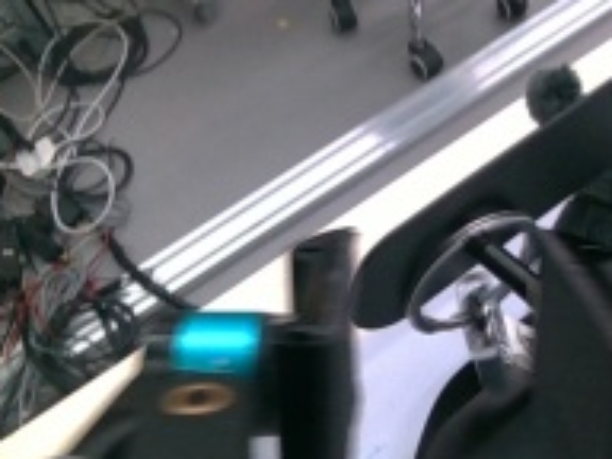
For the log: distance between the spot at x=374, y=87 and the spot at x=412, y=310 (m)? Round it. Digits only.
1.21
Now find how far the spot at x=39, y=208 is from the spot at x=218, y=390. [m] Round it. Digits only.
1.29
Would the spot at x=304, y=336 be farther from the viewpoint than the spot at x=103, y=157?
Nope.
